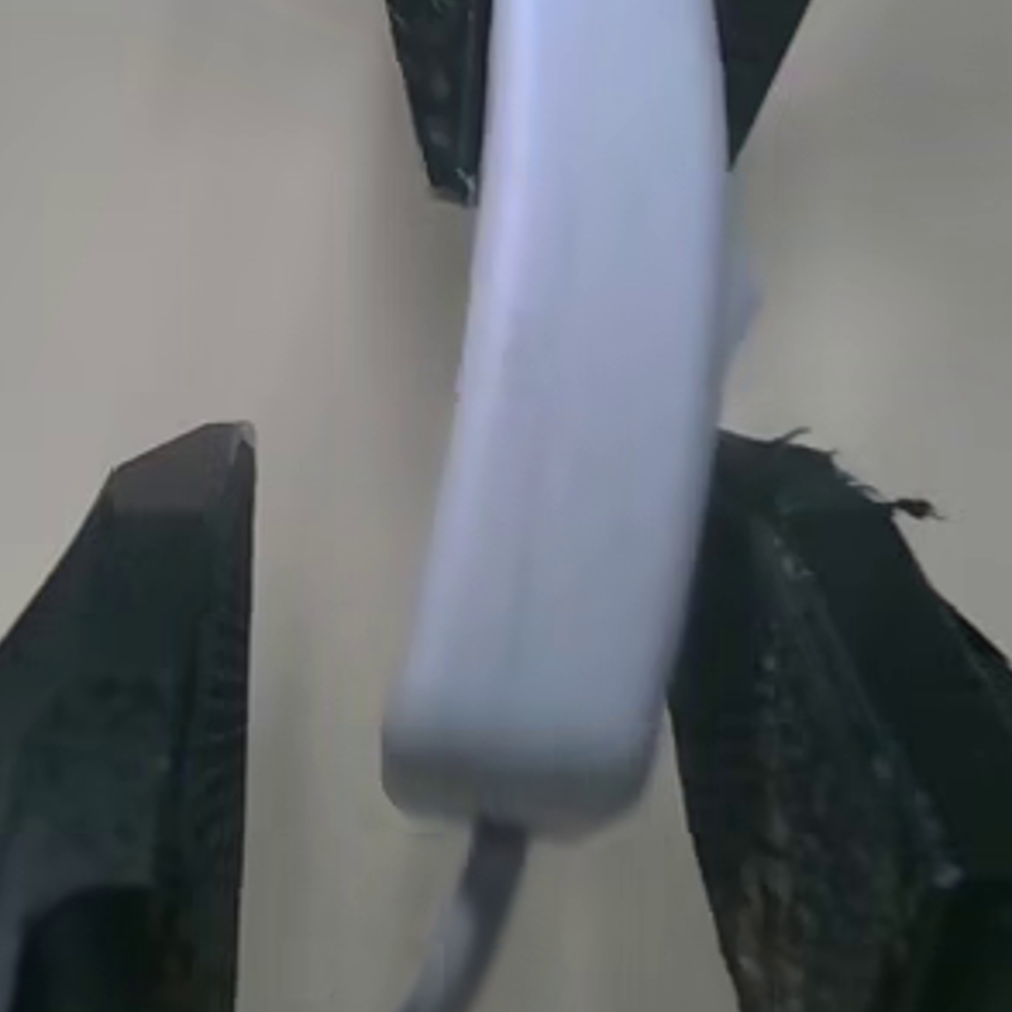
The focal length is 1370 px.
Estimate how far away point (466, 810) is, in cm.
7.1
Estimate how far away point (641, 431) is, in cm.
7.1
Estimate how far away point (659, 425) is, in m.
0.071
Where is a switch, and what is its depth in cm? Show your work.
Location: (580, 376)
Edge pixels: (464, 355), (712, 393)
Span in pixels = √((712 − 464)² + (393 − 355)²) = 251 px
True span ≈ 1.3 cm
Distance = focal length × true span / span in pixels = 1370 × 1.3 / 251 = 7.1 cm
